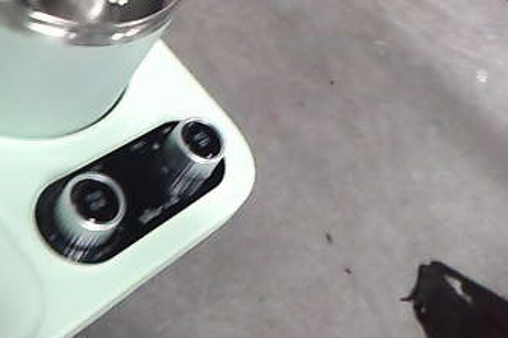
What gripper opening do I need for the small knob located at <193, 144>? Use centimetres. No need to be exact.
4
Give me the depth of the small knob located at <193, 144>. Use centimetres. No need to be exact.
40
